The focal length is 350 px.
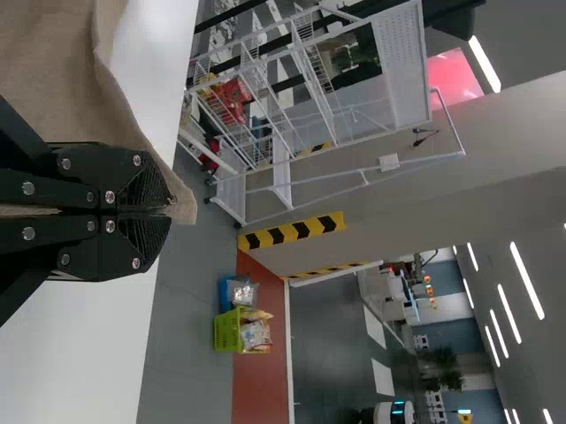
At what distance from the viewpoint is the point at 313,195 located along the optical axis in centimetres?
249.8

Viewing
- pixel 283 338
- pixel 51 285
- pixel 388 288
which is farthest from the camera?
pixel 388 288

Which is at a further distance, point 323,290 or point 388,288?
point 388,288

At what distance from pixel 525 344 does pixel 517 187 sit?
6.028 metres

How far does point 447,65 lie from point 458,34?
0.527 meters

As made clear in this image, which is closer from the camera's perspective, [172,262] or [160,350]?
[160,350]

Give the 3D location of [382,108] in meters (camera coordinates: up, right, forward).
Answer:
(0.699, 0.652, 2.378)

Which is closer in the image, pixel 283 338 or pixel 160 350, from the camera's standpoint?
pixel 160 350

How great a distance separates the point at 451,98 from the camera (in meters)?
2.461

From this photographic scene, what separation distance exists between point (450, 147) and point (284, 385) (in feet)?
6.976

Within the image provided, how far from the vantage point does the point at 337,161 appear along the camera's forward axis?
8.328ft

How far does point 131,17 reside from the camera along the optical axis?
2.225 ft

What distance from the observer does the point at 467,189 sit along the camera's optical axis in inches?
80.01

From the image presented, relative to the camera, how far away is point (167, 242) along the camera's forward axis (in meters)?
1.851

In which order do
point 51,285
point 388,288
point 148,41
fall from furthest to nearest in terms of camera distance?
1. point 388,288
2. point 148,41
3. point 51,285

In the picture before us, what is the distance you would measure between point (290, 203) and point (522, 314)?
5915 mm

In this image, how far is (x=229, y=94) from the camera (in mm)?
1778

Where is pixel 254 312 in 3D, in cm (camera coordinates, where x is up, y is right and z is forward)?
(-59.7, -19.0, 202.3)

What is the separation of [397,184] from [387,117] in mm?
539

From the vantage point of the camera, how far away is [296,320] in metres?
3.274

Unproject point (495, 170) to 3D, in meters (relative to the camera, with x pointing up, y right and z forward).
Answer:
(0.228, 1.214, 2.013)

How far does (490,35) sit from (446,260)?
7.999 metres

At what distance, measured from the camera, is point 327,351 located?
3.908 meters
